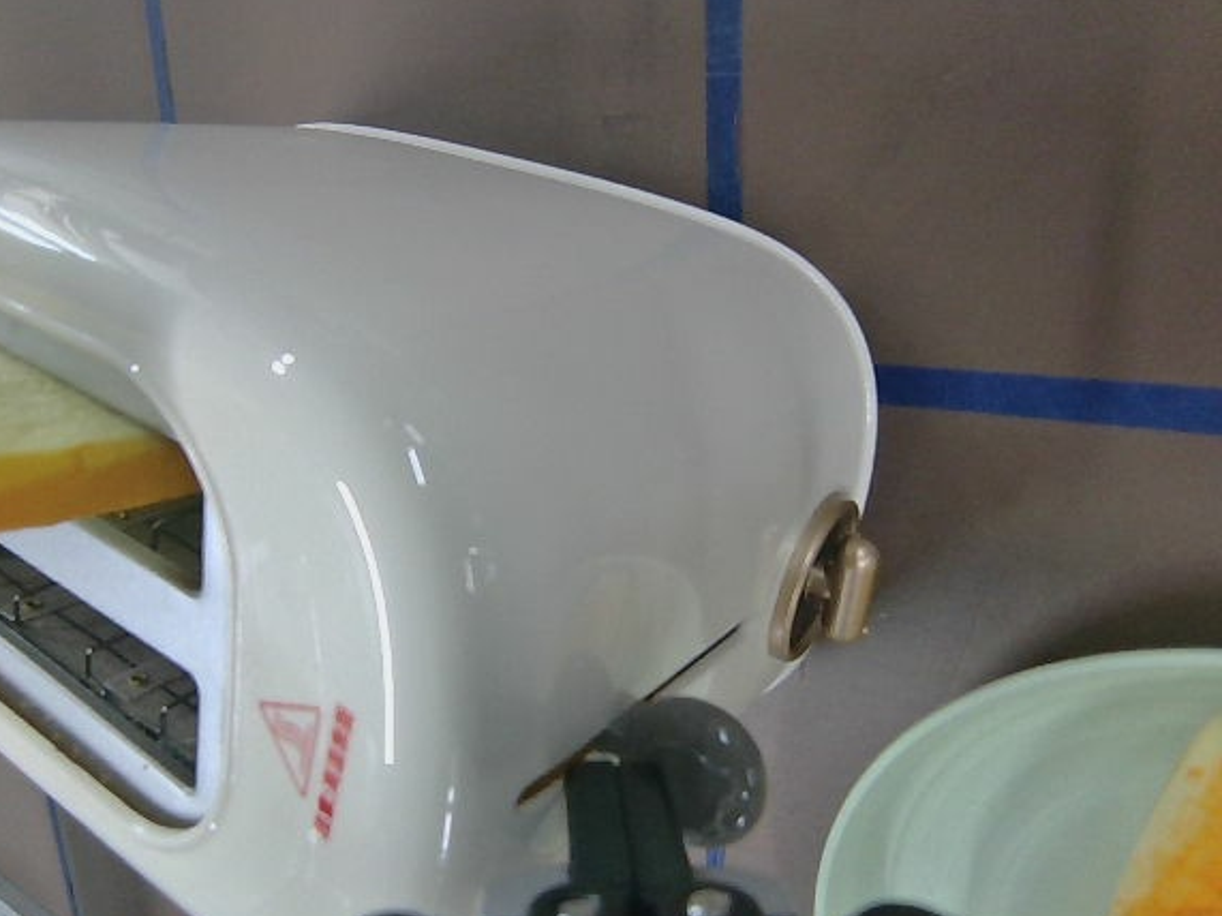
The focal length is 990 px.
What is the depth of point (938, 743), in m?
0.243
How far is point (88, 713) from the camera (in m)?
0.191
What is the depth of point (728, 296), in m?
0.200
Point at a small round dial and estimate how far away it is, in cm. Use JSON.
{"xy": [827, 576], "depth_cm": 21.6}
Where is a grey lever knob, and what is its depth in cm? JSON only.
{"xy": [711, 771], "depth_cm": 15.4}
